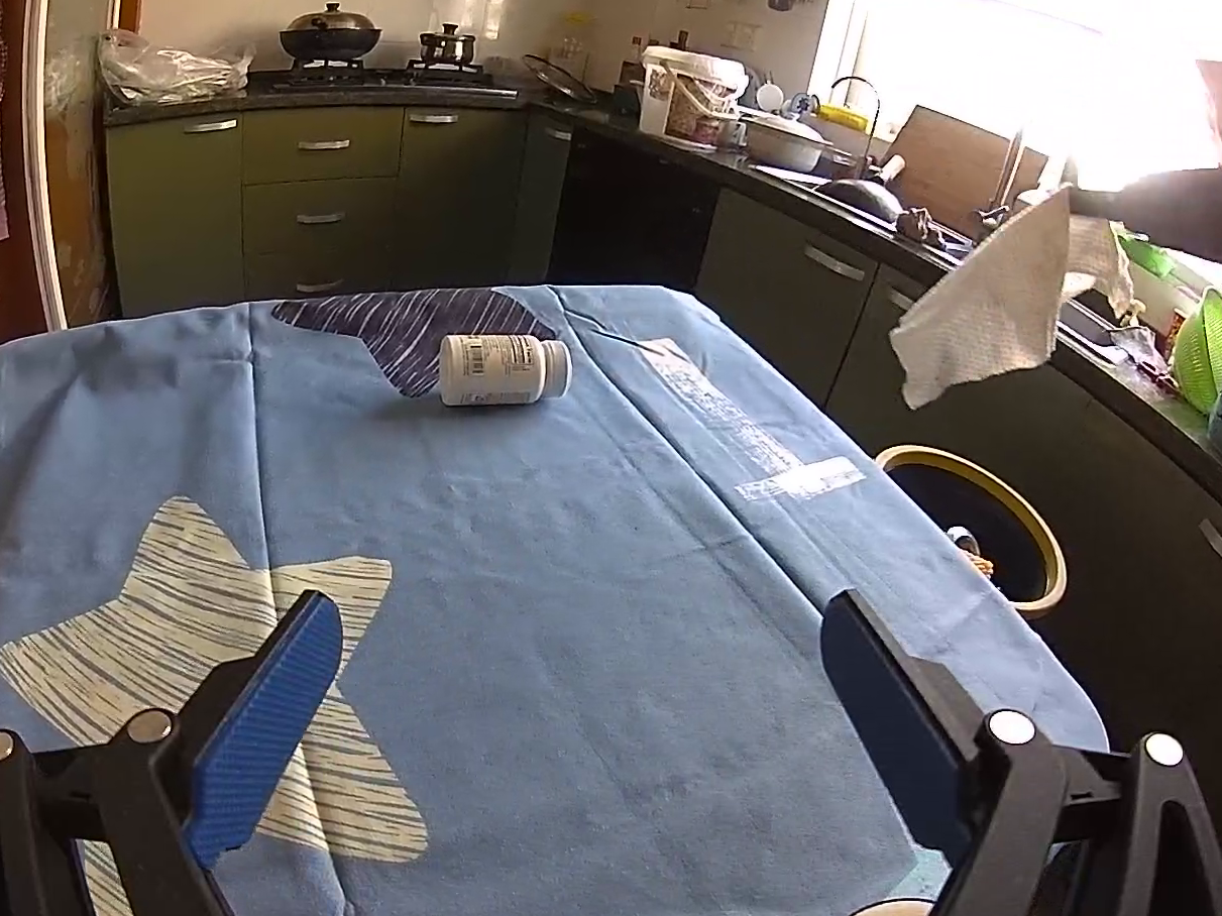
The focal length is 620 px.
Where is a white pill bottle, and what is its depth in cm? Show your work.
Location: (506, 371)
Edge pixels: (504, 334), (504, 406)
Span in pixels = 406 - 334 = 72 px
Real span ≈ 4.7 cm
Distance from the camera = focal length × real span / span in pixels = 620 × 4.7 / 72 = 40.5 cm
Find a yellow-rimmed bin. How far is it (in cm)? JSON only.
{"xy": [974, 477], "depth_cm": 57.1}
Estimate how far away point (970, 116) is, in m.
1.189
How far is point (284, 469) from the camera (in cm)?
33.4
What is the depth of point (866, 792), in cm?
22.3
